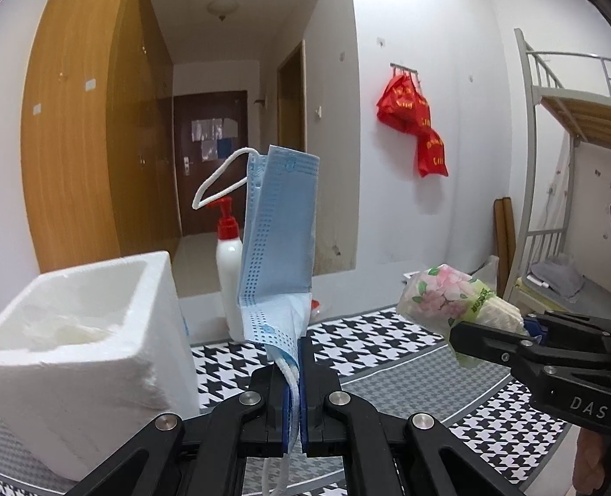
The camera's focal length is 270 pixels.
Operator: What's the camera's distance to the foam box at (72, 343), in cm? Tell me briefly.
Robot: 10.7 centimeters, roughly.
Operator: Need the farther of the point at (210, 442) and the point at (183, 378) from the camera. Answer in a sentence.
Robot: The point at (183, 378) is deeper.
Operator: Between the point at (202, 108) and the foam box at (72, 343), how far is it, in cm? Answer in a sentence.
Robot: They're about 385.6 centimeters apart.
